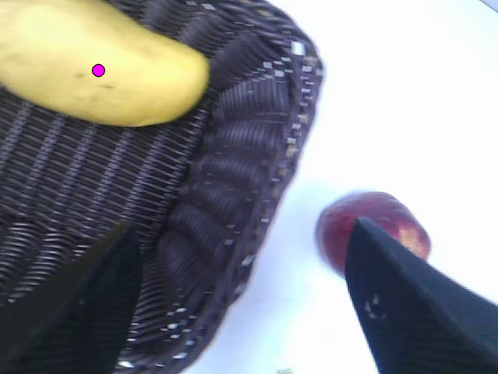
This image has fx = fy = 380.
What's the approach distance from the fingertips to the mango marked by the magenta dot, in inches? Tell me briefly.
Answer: Around 3.6 inches forward.
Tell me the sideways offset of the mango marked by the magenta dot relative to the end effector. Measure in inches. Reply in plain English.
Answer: 2.7 inches left to line up with the mango marked by the magenta dot.
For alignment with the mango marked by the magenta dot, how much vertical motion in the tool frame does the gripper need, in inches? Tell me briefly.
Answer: Just 1.6 inches up.
